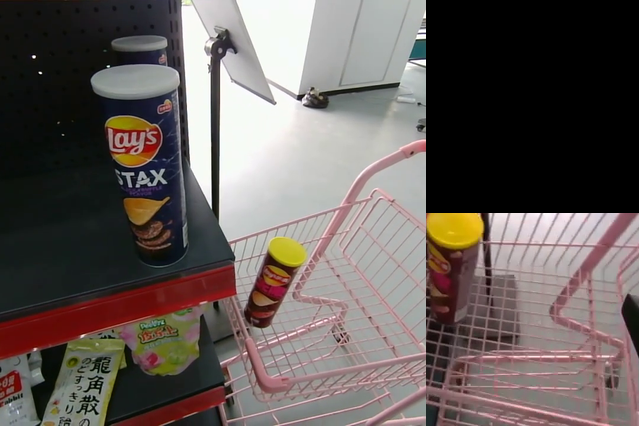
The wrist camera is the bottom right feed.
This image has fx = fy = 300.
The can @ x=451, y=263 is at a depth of three hundred sixty-six millimetres.
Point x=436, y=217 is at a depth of three hundred forty-nine millimetres.
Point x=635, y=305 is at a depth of one hundred twenty-one millimetres.
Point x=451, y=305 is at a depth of four hundred fifty-four millimetres.
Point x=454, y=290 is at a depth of four hundred twenty-one millimetres.
